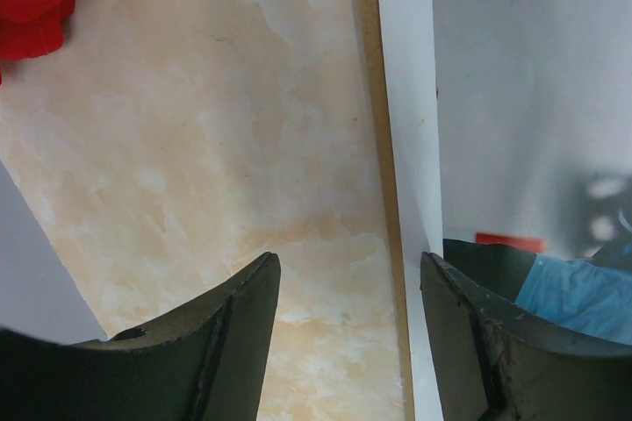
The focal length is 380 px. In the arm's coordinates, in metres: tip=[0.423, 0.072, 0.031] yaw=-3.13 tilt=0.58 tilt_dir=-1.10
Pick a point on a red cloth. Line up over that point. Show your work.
Red cloth: at (16, 25)
Where the gripper would land: (356, 248)
Error right in the picture ≈ -0.115 m
Error up in the picture ≈ 0.084 m
Picture right, in the arm's axes = (cos(yaw), sin(yaw)) = (cos(-3.13), sin(-3.13)) = (-1.000, -0.012)
Picture up, in the arm's axes = (-sin(yaw), cos(yaw)) = (0.012, -1.000)
Move = error right × picture right + error up × picture up = -0.115 × (-1.000, -0.012) + 0.084 × (0.012, -1.000) = (0.116, -0.083) m
Goal = tip + move = (0.423, 0.072) + (0.116, -0.083) = (0.539, -0.011) m
Distance to move = √(0.116² + (-0.083)²) = 0.143 m
Already lined up (within 0.02 m)? 0.143 ≥ 0.02, so no
